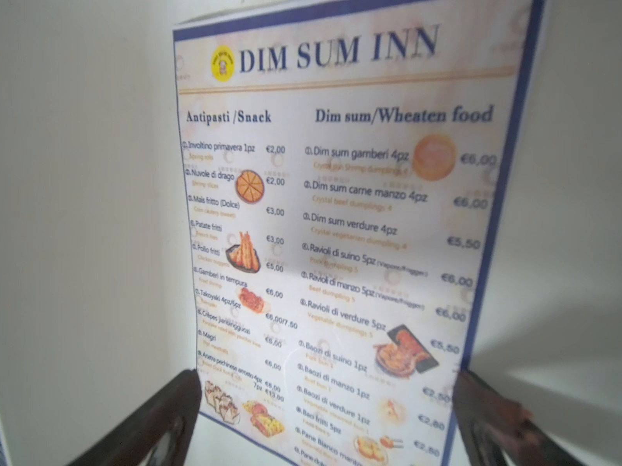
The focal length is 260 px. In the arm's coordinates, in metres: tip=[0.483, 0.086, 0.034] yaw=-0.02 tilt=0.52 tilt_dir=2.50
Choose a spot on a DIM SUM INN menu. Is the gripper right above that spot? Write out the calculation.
DIM SUM INN menu: at (350, 109)
Going straight down, the gripper lands at: (348, 356)
Offset right in the picture ≈ 0.001 m
Offset up in the picture ≈ 0.091 m
Picture right, in the arm's axes = (cos(yaw), sin(yaw)) = (cos(-0.02), sin(-0.02)) = (1.000, -0.020)
Picture up, in the arm's axes = (-sin(yaw), cos(yaw)) = (0.020, 1.000)
Move = offset right * picture right + offset up * picture up = 0.001 * (1.000, -0.020) + 0.091 * (0.020, 1.000) = (0.003, 0.091) m
New position = tip + move = (0.483, 0.086) + (0.003, 0.091) = (0.486, 0.177) m
Distance to move = sqrt(0.003^2 + 0.091^2) = 0.091 m
Lined up (within 0.02 m)? 0.091 >= 0.02, so no
